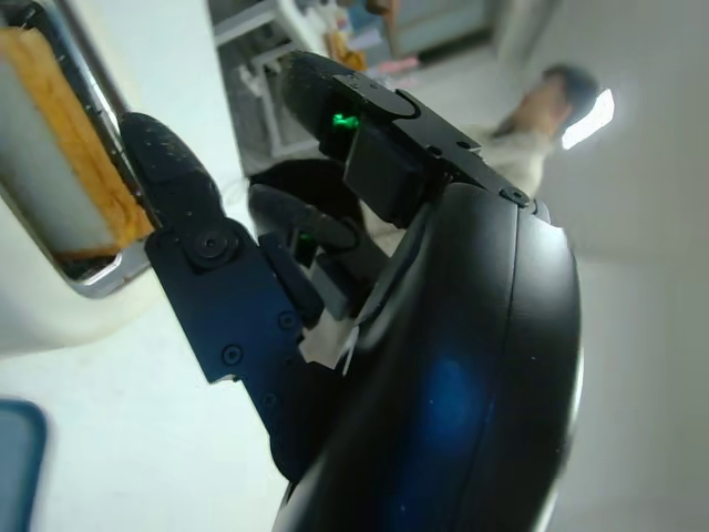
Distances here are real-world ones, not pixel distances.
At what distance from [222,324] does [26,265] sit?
0.373 ft

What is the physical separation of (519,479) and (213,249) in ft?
0.233

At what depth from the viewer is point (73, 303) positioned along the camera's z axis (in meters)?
0.142

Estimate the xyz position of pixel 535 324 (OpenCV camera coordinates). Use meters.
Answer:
(0.035, 0.011, 0.061)

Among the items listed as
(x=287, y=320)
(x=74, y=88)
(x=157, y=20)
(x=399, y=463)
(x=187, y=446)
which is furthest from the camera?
(x=157, y=20)

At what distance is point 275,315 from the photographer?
73 mm

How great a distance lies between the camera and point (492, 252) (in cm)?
6.6

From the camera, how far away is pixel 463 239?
66 mm

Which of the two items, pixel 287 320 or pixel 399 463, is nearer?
pixel 399 463

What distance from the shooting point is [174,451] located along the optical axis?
370 mm

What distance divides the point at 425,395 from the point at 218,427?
0.471 metres

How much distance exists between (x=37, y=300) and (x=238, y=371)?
11.9cm

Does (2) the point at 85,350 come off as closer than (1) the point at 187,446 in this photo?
Yes

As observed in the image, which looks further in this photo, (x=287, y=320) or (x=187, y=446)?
(x=187, y=446)

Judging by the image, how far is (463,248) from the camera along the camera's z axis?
65 millimetres

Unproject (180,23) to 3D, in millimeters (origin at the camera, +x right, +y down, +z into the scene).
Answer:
(-290, -418, 581)

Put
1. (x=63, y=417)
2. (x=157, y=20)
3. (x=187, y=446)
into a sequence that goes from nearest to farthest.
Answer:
(x=63, y=417)
(x=187, y=446)
(x=157, y=20)

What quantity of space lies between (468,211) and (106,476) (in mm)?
383

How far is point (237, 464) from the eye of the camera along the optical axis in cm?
46.4

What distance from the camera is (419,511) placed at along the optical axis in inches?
1.87

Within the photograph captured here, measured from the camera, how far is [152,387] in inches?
13.99

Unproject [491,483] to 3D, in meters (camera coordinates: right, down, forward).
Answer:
(0.022, 0.033, 0.050)

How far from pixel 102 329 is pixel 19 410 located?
166mm
